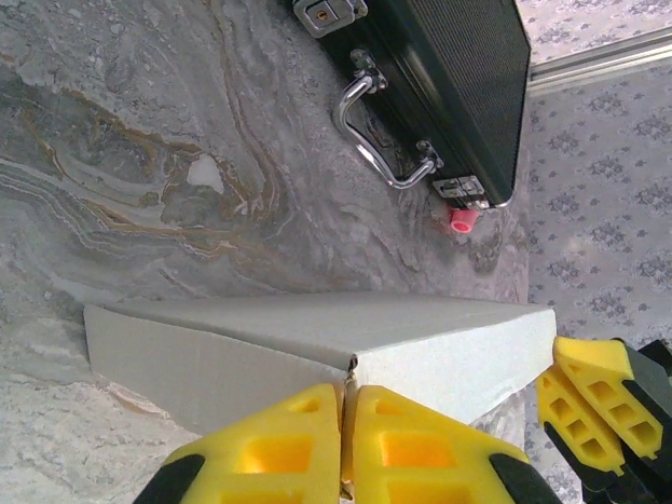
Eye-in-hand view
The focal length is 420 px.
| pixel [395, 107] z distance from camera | 310 mm. |
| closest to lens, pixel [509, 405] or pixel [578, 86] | Pixel [509, 405]. |
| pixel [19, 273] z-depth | 153 mm. |
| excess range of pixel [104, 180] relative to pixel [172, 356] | 43 mm. |
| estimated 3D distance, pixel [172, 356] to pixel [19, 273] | 71 mm. |
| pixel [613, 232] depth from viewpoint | 673 mm. |
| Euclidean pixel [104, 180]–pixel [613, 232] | 736 mm. |
